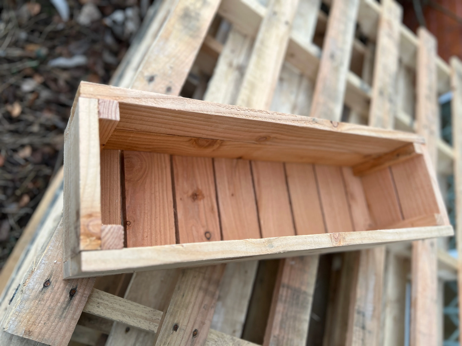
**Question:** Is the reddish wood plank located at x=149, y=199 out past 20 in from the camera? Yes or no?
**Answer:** Yes

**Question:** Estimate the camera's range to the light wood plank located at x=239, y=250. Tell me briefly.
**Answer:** Roughly 33.2 in.

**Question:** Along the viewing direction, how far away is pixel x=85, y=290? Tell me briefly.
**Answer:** I'd estimate 38.1 in.

